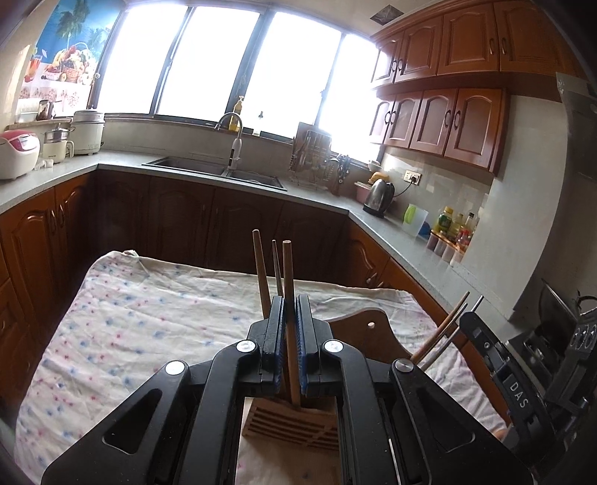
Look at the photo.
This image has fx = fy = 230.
- which is deeper the slotted wooden holder at <294, 421> or the floral cloth at <130, 317>
= floral cloth
- Give the depth of point <313, 338> relative to the camera. (Unit: metres) Number only.
= 0.084
- i need the depth for point <307, 273>
(Unit: metres) Number only.
= 1.357
